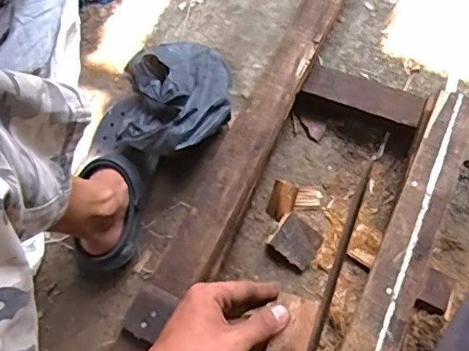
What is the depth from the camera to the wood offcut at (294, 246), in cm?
77.7
